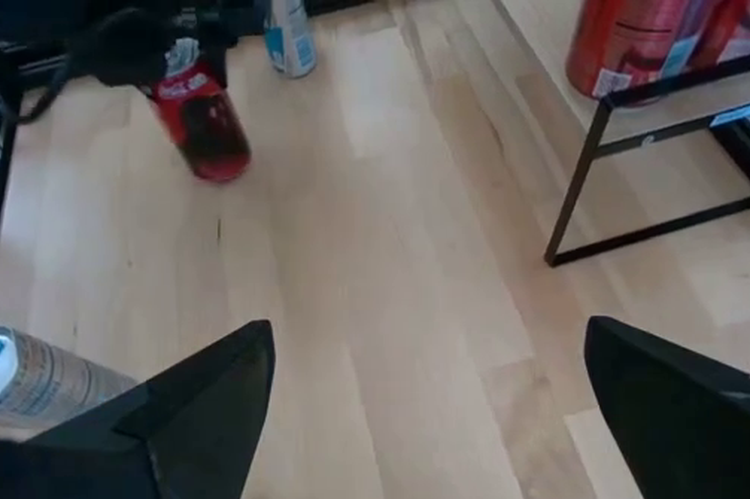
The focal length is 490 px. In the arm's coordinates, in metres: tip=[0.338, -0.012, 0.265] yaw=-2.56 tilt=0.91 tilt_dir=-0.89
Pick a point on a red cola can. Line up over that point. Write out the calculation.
Red cola can: pixel (194, 109)
Where the gripper would land: (447, 494)
Offset right in the image ≈ -0.191 m
Offset up in the image ≈ 0.286 m
Image right, in the arm's axes = (cos(yaw), sin(yaw)) = (cos(-2.56), sin(-2.56)) = (-0.836, -0.549)
Image up, in the arm's axes = (-sin(yaw), cos(yaw)) = (0.549, -0.836)
Move = offset right × image right + offset up × image up = -0.191 × (-0.836, -0.549) + 0.286 × (0.549, -0.836) = (0.317, -0.134) m
Target = tip + move = (0.338, -0.012) + (0.317, -0.134) = (0.655, -0.146) m
Distance to move = √(0.317² + (-0.134)²) = 0.344 m
Lined up already (within 0.02 m)? 0.344 ≥ 0.02, so no
